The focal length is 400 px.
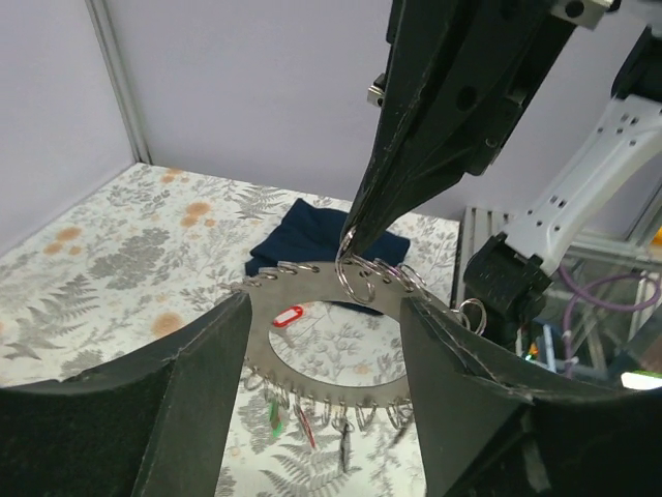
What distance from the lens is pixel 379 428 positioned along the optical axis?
442mm

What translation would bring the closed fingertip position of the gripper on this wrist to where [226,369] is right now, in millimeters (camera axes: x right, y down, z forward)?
(-28, 15, -32)

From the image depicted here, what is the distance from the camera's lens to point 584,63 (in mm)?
588

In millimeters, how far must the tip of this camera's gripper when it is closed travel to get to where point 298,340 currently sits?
395

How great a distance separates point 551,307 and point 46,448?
649 millimetres

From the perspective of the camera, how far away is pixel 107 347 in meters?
0.52

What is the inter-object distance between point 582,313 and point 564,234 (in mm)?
224

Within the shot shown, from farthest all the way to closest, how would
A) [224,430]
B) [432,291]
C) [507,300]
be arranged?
[432,291]
[507,300]
[224,430]

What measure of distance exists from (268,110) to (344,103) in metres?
0.16

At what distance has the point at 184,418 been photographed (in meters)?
0.09

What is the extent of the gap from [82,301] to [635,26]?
862 millimetres

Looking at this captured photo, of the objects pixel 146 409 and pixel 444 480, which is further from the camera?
pixel 444 480

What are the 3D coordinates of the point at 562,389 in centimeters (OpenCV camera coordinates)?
(3.8, 2.2, 6.5)

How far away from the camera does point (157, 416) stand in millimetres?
73

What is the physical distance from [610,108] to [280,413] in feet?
1.59

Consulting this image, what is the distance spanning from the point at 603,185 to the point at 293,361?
39.9 centimetres

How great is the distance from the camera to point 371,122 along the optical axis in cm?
73.8

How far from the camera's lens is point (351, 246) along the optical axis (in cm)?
18.4

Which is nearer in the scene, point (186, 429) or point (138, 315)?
point (186, 429)

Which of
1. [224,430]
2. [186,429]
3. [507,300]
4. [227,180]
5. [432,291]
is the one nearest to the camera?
[186,429]

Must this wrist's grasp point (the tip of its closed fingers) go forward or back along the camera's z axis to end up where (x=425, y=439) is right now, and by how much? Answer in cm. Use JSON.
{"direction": "back", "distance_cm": 3.3}

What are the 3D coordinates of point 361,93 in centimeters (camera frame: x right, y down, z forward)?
(4.9, -28.3, 71.0)

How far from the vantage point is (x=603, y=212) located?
706 millimetres

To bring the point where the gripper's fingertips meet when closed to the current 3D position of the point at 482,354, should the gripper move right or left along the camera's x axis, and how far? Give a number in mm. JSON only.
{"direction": "right", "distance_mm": 37}

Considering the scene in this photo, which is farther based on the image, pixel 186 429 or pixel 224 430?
pixel 224 430

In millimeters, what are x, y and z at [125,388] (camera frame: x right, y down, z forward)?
(-33, 22, 64)

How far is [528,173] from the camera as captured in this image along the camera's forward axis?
0.71 metres
